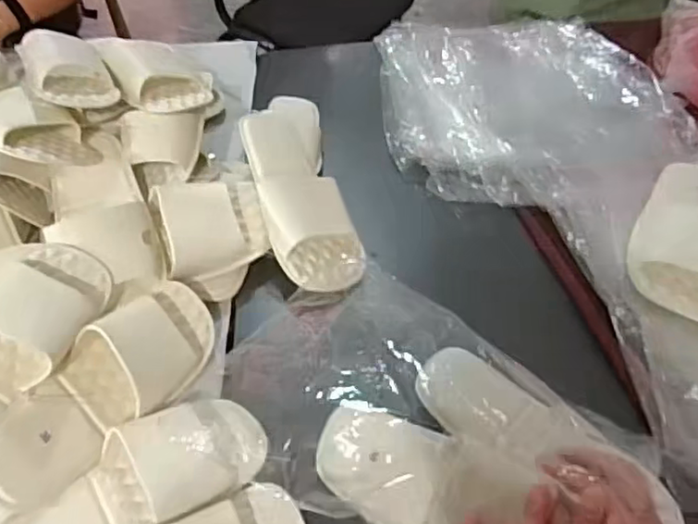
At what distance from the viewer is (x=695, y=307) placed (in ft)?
2.224

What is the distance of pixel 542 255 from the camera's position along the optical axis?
74.8cm

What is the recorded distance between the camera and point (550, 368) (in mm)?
686

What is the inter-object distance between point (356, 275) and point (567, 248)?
0.815 feet

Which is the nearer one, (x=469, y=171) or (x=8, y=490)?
(x=8, y=490)

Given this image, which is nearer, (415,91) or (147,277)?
(147,277)

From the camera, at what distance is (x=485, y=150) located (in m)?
0.847

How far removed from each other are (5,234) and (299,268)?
350 mm

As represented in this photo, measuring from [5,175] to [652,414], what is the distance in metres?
0.707

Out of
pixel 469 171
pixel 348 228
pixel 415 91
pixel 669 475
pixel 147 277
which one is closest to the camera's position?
pixel 669 475

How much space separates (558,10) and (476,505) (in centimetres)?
150.6

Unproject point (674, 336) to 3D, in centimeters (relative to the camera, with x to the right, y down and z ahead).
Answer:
(31.9, 7.1, 64.8)

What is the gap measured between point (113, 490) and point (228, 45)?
83.8cm

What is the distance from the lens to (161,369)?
59.8 centimetres

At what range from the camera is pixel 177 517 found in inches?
19.63

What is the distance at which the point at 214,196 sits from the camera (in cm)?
68.5

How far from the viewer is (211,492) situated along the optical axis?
0.522 meters

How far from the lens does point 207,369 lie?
641mm

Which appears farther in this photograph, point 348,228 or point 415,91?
point 415,91

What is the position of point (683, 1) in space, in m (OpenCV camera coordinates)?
(0.527, -0.414, 0.982)

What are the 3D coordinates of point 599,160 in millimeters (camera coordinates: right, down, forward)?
(347, -144, 880)

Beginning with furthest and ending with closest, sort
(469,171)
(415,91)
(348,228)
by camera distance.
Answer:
(415,91)
(469,171)
(348,228)

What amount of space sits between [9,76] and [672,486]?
842 mm
